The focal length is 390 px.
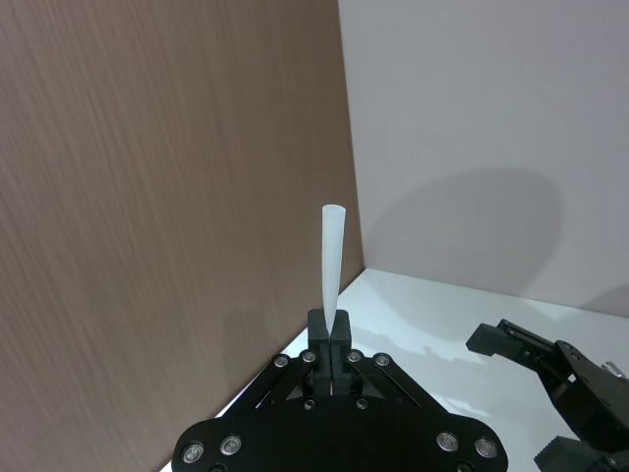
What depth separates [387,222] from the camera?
81.4cm

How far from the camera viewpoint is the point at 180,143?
1.483 ft

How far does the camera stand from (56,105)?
34.3cm

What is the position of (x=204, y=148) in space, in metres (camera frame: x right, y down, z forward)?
(-0.136, -0.112, 0.482)

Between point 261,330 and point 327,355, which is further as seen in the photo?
point 261,330

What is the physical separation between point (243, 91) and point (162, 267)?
0.255 metres

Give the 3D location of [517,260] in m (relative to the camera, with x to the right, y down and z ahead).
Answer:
(0.372, 0.040, 0.701)

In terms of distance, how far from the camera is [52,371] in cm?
37.1

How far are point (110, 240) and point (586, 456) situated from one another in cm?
42.2

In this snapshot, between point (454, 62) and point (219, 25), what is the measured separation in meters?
0.363

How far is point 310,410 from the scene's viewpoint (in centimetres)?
13.7

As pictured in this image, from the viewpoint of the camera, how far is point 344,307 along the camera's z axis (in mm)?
768

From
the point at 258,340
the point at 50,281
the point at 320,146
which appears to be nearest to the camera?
the point at 50,281

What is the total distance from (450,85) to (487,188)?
18.6 centimetres

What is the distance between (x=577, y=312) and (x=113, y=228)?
740 millimetres

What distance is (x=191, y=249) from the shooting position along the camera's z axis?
487 mm

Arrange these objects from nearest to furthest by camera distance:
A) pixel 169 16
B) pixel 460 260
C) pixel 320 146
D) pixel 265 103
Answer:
pixel 169 16 < pixel 265 103 < pixel 320 146 < pixel 460 260

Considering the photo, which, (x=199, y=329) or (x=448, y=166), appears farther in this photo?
(x=448, y=166)

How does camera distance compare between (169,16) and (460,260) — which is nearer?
(169,16)

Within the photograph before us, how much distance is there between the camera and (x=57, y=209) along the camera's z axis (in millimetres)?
355

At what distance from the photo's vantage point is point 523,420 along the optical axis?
0.492m

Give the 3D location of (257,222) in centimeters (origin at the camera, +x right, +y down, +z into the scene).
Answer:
(-8.5, -2.3, 58.1)

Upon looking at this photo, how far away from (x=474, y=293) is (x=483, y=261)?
0.226 ft
